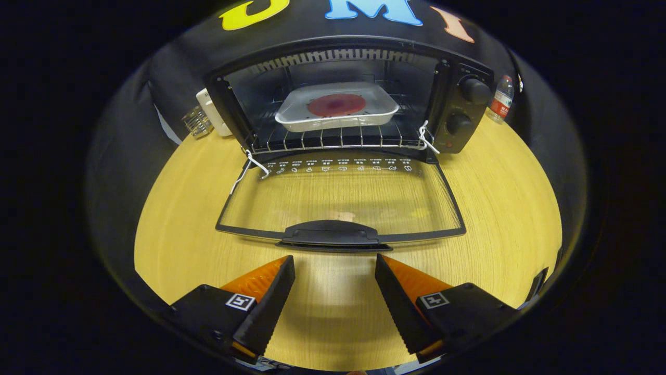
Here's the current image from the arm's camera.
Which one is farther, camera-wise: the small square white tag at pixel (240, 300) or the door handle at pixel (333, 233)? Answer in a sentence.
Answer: The door handle is more distant.
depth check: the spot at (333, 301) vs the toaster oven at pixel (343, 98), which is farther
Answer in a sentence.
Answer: The toaster oven at pixel (343, 98) is deeper.
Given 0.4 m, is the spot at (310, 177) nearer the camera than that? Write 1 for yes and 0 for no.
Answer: 1
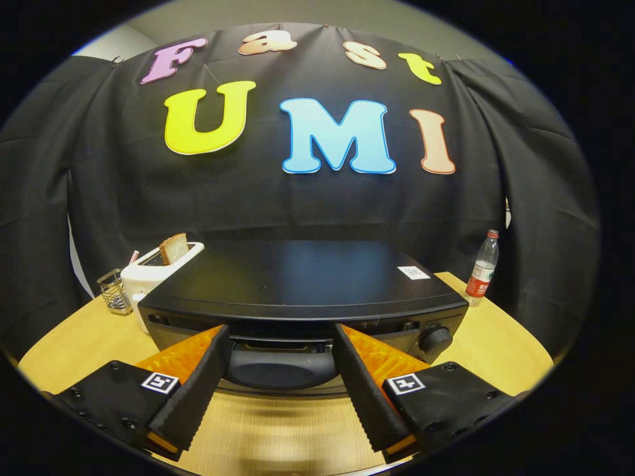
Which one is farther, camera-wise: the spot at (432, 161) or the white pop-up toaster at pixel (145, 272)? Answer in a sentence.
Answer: The spot at (432, 161) is more distant.
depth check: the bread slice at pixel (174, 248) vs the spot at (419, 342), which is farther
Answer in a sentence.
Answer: The bread slice at pixel (174, 248) is deeper.
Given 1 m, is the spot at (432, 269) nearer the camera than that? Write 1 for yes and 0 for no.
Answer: 1
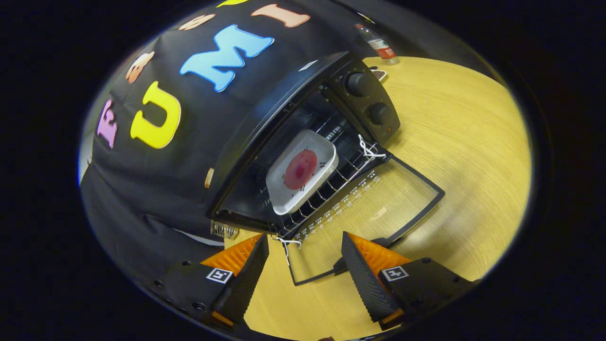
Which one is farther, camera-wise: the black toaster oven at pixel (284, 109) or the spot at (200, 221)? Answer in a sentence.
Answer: The spot at (200, 221) is more distant.
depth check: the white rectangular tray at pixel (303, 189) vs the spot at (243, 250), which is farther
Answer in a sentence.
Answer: The white rectangular tray at pixel (303, 189) is deeper.
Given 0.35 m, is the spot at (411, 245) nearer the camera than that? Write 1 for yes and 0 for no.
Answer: 1
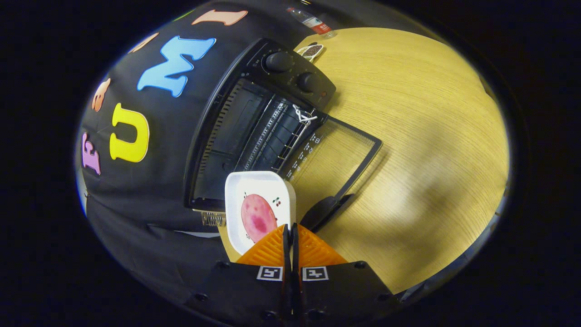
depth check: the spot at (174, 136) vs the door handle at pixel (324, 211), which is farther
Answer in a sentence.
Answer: The spot at (174, 136) is deeper.
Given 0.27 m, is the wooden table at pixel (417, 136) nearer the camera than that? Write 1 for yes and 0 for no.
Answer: 1
